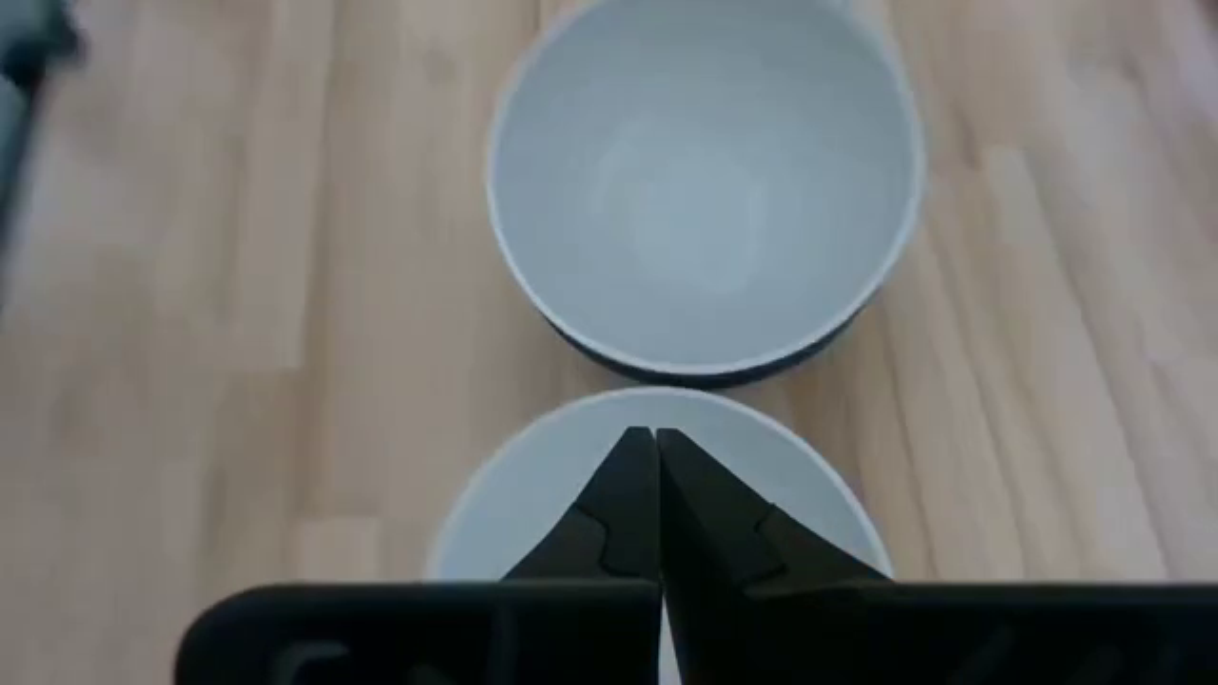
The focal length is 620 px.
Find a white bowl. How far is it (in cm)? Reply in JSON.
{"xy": [708, 164], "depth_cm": 27.0}
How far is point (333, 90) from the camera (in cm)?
38.5
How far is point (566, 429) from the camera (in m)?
0.222
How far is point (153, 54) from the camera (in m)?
0.411
